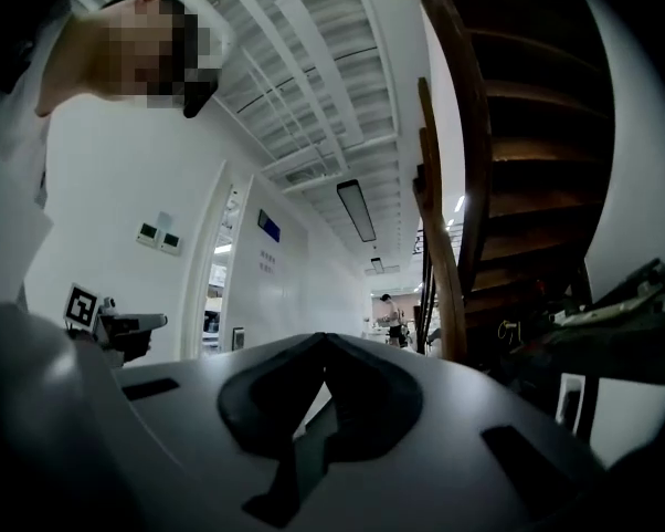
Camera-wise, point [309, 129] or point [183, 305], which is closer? Of point [309, 129] and point [183, 305], the camera is closer to point [183, 305].
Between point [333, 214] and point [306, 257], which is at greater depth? Depth comparison of point [333, 214] and point [306, 257]: the farther is point [333, 214].
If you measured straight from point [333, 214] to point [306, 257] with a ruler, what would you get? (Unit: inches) The 3D distance between point [333, 214] and point [306, 257] comes to 36.3 in.
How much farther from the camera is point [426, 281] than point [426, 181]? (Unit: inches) How much farther point [426, 281] is than point [426, 181] from the camera: 27.2 in.
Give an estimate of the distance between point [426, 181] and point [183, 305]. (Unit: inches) The Euclidean distance from point [426, 181] to point [183, 305] measures 67.6 in.
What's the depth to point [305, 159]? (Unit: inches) In this image, the depth of point [305, 159] is roughly 43.5 in.
